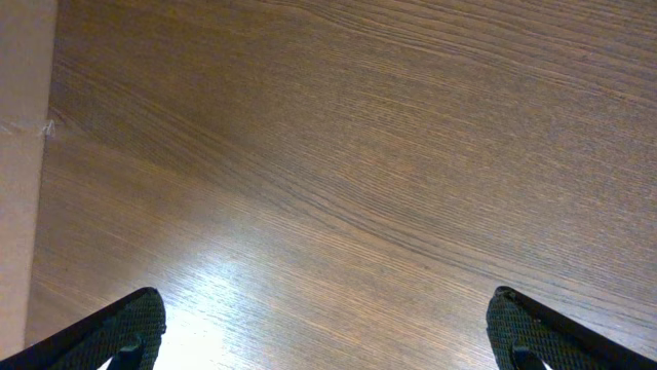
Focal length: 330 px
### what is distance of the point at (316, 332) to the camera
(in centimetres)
33.0 centimetres, roughly.

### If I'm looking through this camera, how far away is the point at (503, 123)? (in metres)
0.263 metres.

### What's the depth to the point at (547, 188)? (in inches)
The camera is 10.3 inches from the point at (547, 188).

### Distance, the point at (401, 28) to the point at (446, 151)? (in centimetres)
I get 10.7 centimetres.

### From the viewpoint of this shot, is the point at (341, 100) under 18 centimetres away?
No.

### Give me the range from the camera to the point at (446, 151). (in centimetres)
I'd say 27.6 centimetres.

